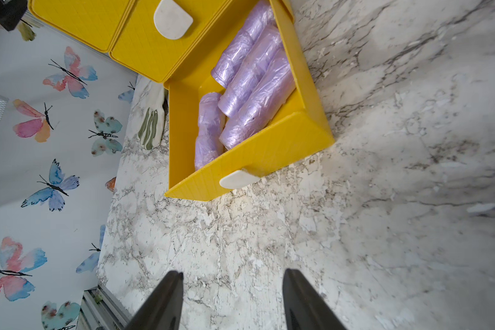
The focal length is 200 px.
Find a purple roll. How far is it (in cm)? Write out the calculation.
Position in the image: (275, 87)
Endpoints: (250, 95), (275, 113)
Apparent size = √((275 - 250)² + (113 - 95)²) = 31 px
True size ≈ 3.1 cm
Distance from the camera = focal length × true size / apparent size = 200 × 3.1 / 31 = 20.0 cm
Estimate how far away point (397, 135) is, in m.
0.15
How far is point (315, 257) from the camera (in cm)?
17.3
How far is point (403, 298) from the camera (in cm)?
13.0
